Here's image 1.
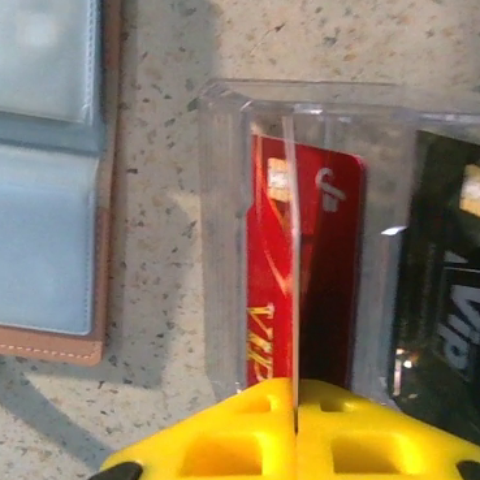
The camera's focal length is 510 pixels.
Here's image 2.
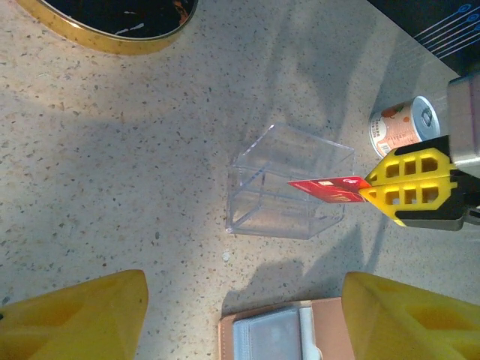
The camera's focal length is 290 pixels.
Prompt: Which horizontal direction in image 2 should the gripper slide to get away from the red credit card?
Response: Left.

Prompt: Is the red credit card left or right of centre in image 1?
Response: Right.

